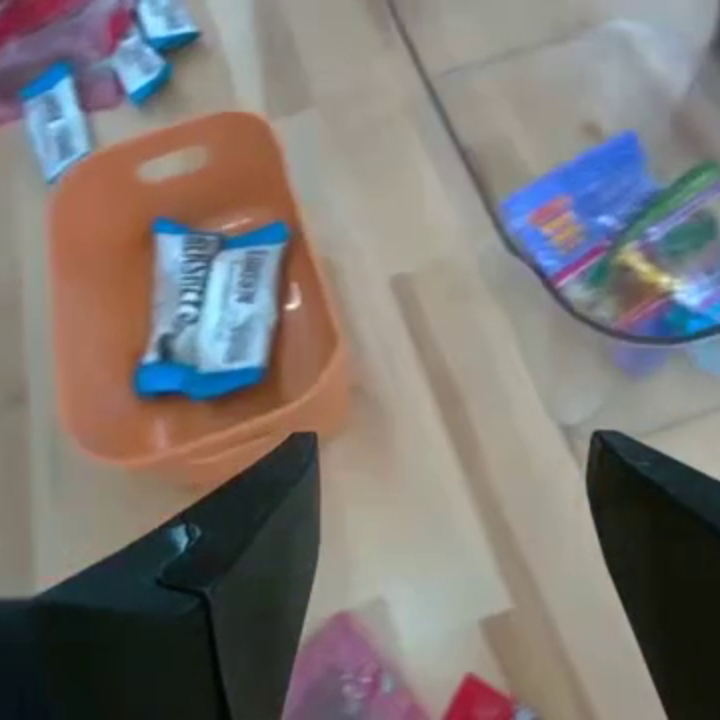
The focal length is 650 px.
In the pointing direction, the distance still to close between the jaws and the red packet at pixel x=345, y=683 is 3.0 inches.
The TCP must translate sideways to align with the red packet at pixel x=345, y=683, by 1.3 inches left.
The vertical component of the red packet at pixel x=345, y=683's offset from the gripper axis, in the wrist image, is 5.2 inches down.
